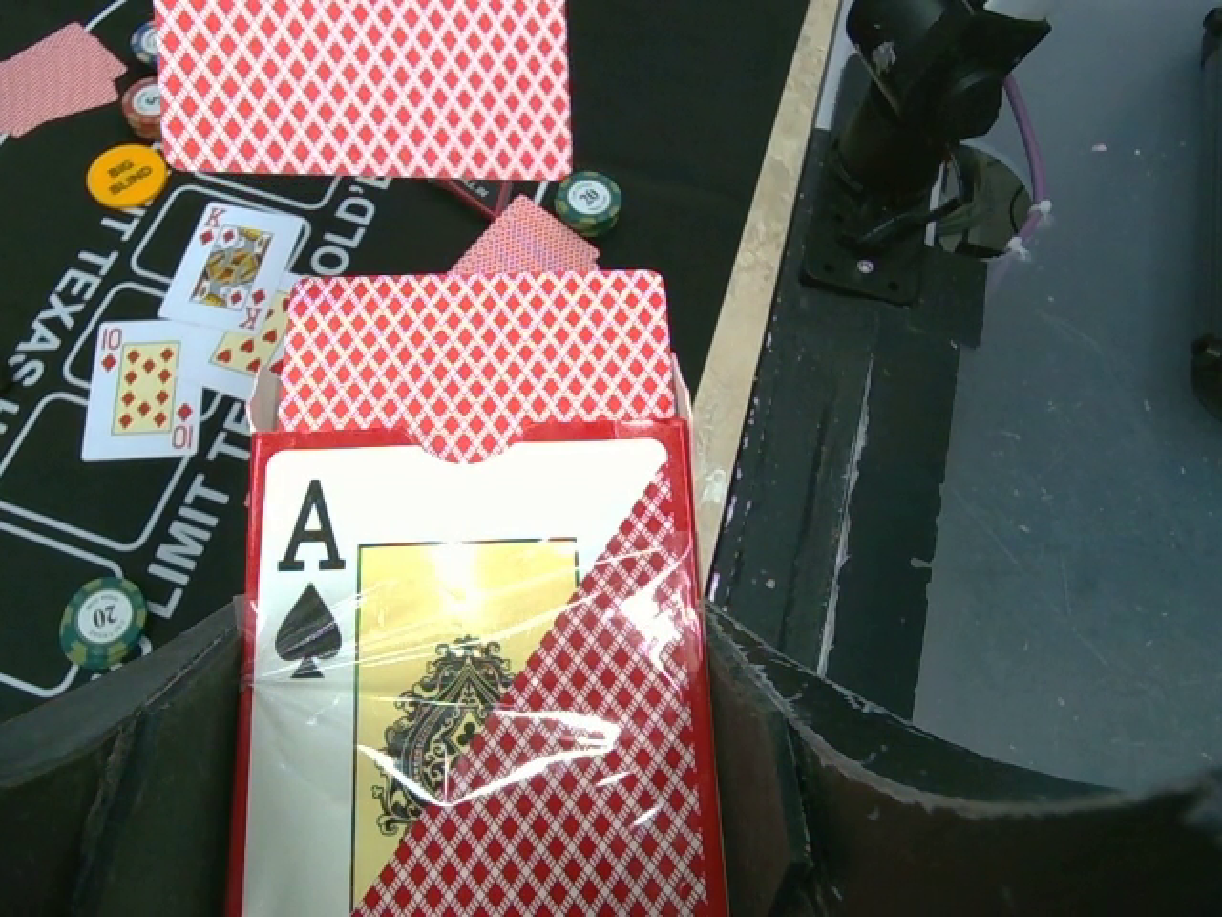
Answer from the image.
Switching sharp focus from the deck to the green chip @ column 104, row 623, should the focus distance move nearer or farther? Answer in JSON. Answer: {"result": "farther"}
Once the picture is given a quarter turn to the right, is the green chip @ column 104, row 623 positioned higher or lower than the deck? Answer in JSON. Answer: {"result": "higher"}
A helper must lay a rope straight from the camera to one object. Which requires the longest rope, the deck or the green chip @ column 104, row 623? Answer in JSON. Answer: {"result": "the green chip"}
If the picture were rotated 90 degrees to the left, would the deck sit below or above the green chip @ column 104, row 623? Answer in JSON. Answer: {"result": "above"}
